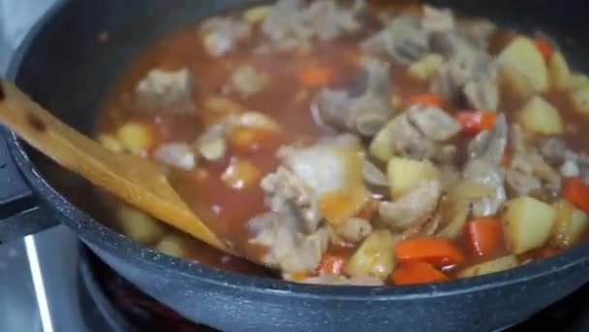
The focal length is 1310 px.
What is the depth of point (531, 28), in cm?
71.1
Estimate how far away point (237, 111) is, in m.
0.658
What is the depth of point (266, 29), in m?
0.715
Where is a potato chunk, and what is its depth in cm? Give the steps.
Location: (489, 267)
Opposite edges: (458, 275), (516, 260)
Apparent size = √((516 - 458)² + (275 - 260)²) = 60 px
Actual size ≈ 2.5 cm
Distance from the camera = focal length · actual size / apparent size = 1310 · 2.5 / 60 = 54.6 cm
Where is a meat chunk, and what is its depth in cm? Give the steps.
Location: (288, 241)
Opposite edges: (251, 219), (320, 260)
Apparent size = √((320 - 251)² + (260 - 219)²) = 80 px
Actual size ≈ 3.4 cm
Distance from the camera = focal length · actual size / apparent size = 1310 · 3.4 / 80 = 55.7 cm
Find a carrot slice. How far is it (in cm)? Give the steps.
Location: (429, 251)
Opposite edges: (395, 249), (463, 254)
Apparent size = √((463 - 395)² + (254 - 249)²) = 68 px
Actual size ≈ 2.9 cm
Distance from the camera = focal length · actual size / apparent size = 1310 · 2.9 / 68 = 55.9 cm
